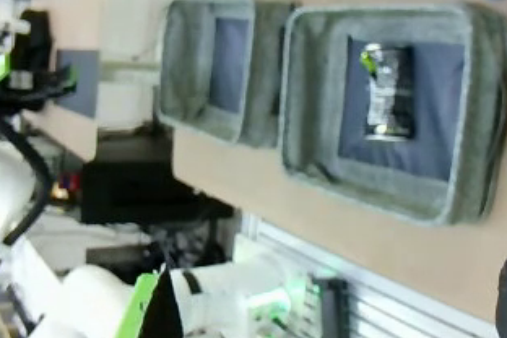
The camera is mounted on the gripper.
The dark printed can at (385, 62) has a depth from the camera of 26.7 in.
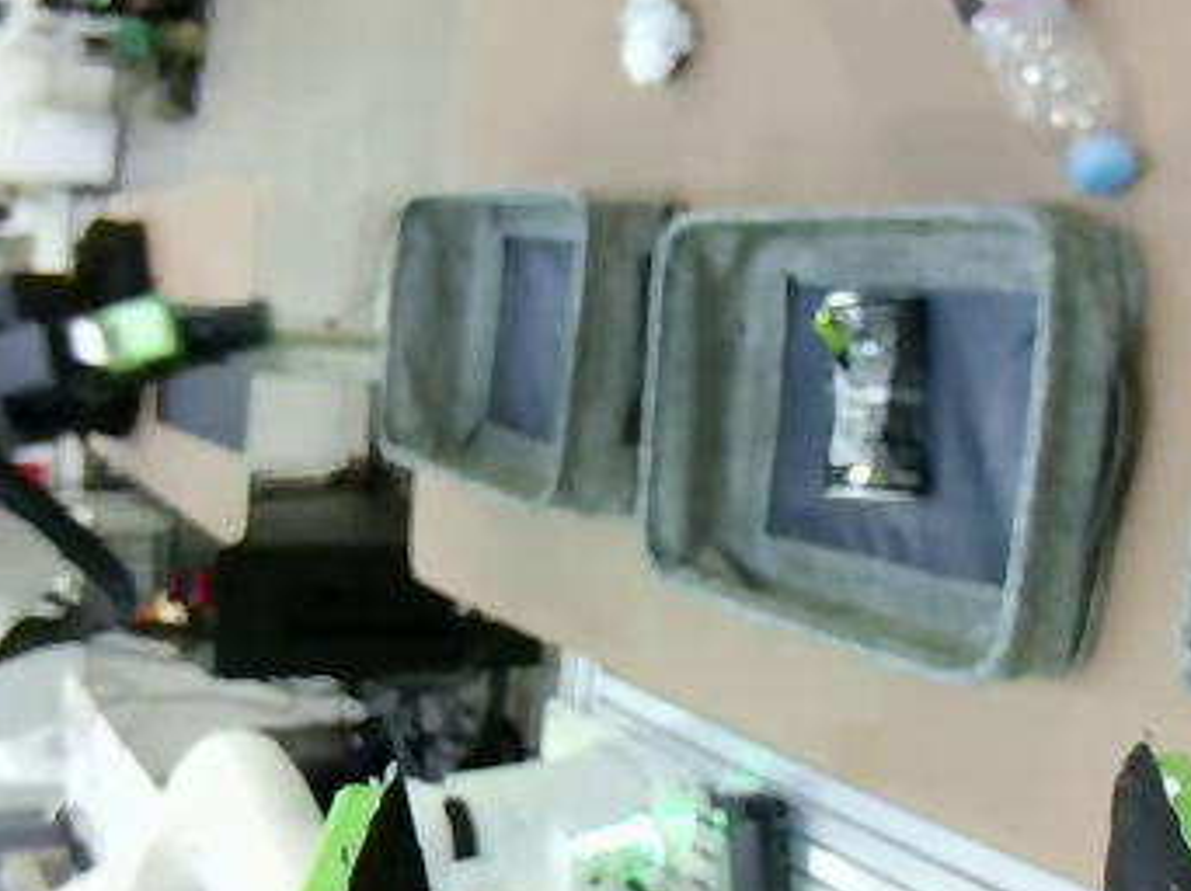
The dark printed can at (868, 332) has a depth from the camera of 26.7 in.
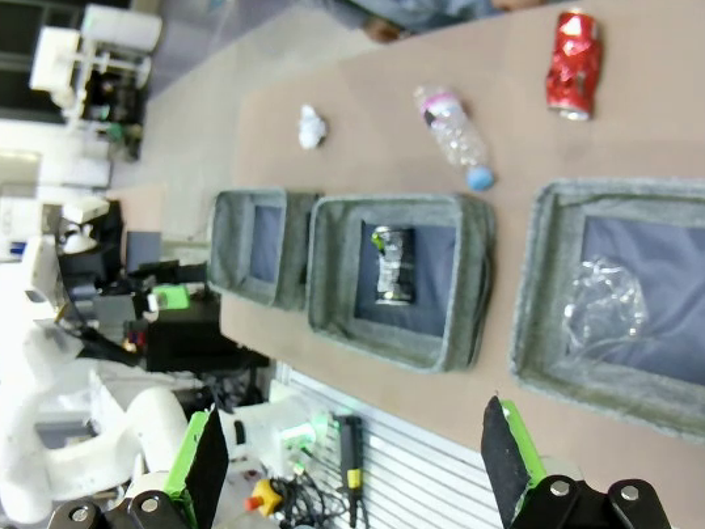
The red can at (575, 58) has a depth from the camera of 17.1 in.
